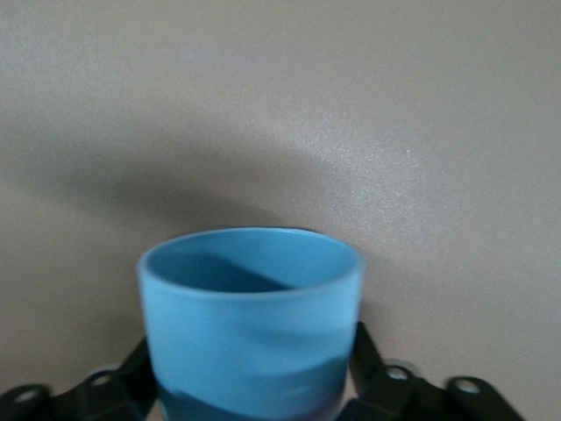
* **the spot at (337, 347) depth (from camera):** 11.2 centimeters
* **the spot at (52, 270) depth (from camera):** 16.1 centimeters
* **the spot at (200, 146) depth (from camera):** 15.6 centimeters
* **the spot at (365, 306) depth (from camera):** 16.6 centimeters
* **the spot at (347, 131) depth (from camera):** 15.7 centimeters
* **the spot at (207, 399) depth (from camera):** 10.2 centimeters
